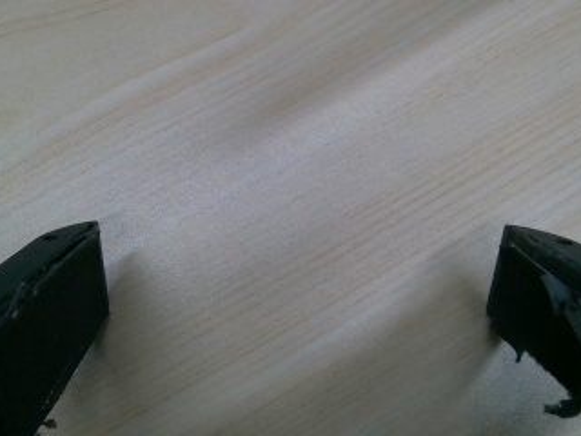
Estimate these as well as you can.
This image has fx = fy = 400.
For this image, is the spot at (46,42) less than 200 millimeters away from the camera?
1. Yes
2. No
1
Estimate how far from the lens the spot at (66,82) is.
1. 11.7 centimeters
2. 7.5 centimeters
1
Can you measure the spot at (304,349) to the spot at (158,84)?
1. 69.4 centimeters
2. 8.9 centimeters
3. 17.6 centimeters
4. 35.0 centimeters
2
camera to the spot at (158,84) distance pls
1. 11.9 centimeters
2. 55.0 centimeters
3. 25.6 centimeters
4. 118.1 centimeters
1
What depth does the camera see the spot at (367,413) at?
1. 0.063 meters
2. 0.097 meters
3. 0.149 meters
2
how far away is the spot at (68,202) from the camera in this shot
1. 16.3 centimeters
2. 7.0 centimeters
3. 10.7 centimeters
3
